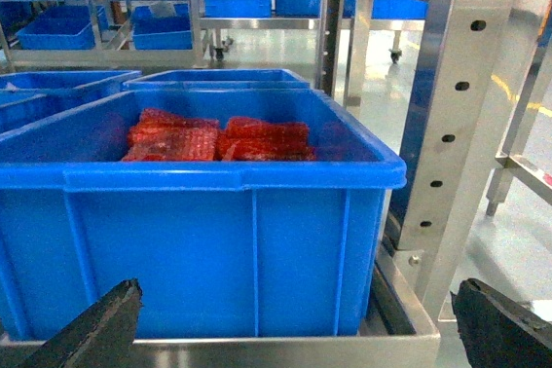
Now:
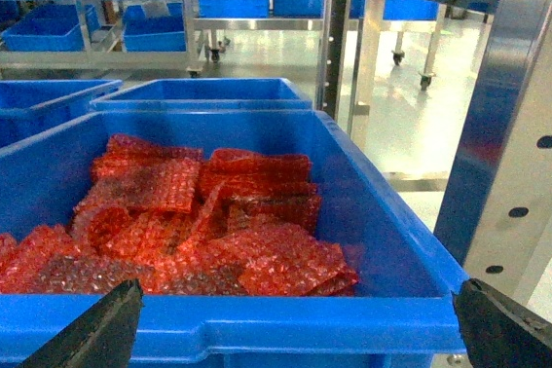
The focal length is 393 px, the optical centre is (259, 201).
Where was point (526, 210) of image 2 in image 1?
[453, 137]
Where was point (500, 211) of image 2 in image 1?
[436, 138]
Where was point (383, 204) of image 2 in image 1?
[355, 133]
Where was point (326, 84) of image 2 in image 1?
[323, 73]
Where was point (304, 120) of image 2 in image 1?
[303, 96]
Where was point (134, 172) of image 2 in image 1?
[165, 136]
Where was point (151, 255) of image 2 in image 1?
hidden
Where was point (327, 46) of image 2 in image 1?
[324, 38]
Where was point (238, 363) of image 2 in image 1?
[261, 201]
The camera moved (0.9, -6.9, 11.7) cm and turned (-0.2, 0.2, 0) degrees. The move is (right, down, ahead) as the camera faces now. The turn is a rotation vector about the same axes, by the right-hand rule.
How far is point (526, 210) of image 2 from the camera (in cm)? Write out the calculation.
Match in image 1: (453, 137)
Lens distortion: small
With the camera's turn undone = (453, 137) rotated by (0.2, -0.2, 0) degrees = (451, 136)
Shift in x = 451 - 526 = -75 px
Pixels from centre = 451 - 259 = 192 px
Depth = (focal length * move right - pixels from centre * move ahead) / shift = (393 * 0.9 - 192 * 11.7) / (-75) = (353.7 - 2246.4) / (-75) = -1892.7 / (-75) = 25.2 cm
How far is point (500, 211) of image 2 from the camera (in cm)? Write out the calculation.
Match in image 1: (436, 138)
Lens distortion: small
With the camera's turn undone = (436, 138) rotated by (0.2, -0.2, 0) degrees = (434, 137)
Shift in y = 137 - 211 = -74 px
Pixels from centre = 137 - 201 = -64 px
Depth = (focal length * move down - pixels from centre * move ahead) / shift = (393 * (-6.9) - (-64) * 11.7) / (-74) = (-2711.7 - (-748.8)) / (-74) = -1962.9 / (-74) = 26.5 cm
